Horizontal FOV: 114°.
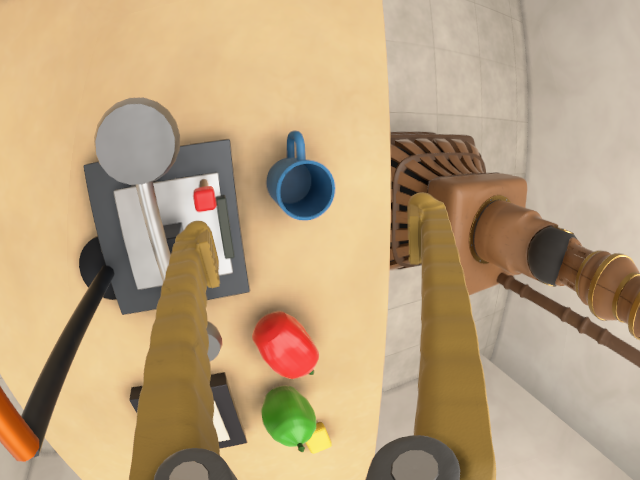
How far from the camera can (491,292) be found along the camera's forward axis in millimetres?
2075

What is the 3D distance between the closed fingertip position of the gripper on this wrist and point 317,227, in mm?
261

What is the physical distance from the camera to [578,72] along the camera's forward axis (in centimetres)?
125.5

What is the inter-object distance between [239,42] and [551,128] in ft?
6.571

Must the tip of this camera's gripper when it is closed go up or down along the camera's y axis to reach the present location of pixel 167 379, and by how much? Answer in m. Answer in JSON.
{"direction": "down", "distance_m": 0.049}

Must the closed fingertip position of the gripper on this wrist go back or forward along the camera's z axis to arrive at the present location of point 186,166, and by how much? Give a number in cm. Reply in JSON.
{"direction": "forward", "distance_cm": 14.3}

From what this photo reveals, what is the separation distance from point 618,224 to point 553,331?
0.887m

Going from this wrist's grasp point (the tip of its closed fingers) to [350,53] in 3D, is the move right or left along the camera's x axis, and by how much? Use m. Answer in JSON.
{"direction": "right", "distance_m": 0.052}

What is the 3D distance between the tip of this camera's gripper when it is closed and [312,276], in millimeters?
292

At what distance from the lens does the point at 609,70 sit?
1060 millimetres

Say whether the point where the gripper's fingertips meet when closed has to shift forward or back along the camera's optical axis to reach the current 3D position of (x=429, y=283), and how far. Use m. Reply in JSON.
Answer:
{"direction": "back", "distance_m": 0.111}

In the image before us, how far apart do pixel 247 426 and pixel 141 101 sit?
2.028 feet

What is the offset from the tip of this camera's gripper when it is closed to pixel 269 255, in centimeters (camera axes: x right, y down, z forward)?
(-6.9, 2.9, 24.7)

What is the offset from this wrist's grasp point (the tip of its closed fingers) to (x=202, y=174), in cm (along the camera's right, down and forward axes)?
(-14.0, -7.6, 14.6)

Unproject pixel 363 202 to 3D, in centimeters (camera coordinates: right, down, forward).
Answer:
(6.9, -6.0, 50.8)

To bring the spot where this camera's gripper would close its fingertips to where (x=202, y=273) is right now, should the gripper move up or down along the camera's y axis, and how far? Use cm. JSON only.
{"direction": "down", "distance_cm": 2.7}

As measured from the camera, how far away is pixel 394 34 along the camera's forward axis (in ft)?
4.165

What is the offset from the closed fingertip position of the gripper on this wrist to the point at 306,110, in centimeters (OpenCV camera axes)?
(-1.2, -17.7, 19.7)

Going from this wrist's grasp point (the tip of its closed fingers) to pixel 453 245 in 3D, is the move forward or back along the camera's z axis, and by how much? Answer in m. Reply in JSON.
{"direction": "back", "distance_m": 0.084}

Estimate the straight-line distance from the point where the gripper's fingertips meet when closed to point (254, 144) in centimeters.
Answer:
24.1
